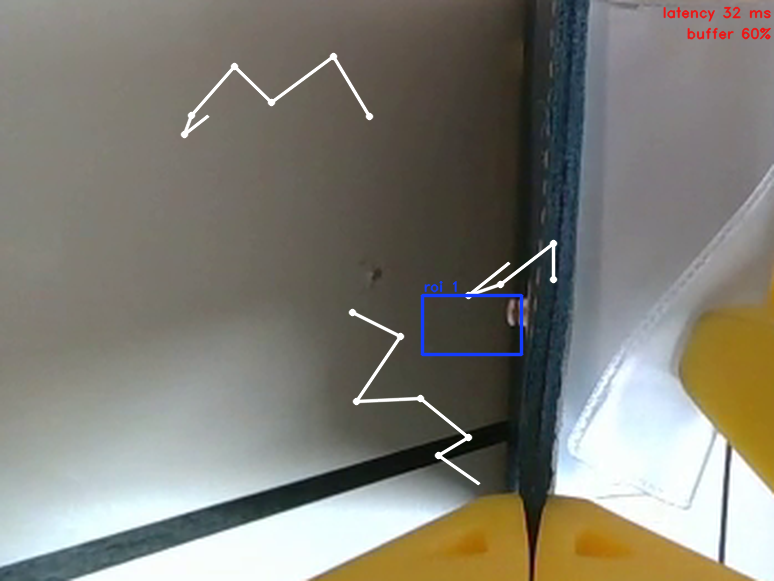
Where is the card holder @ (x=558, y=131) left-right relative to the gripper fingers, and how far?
Right 0.1 inches.

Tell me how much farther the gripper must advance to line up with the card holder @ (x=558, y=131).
Roughly 0.8 inches.

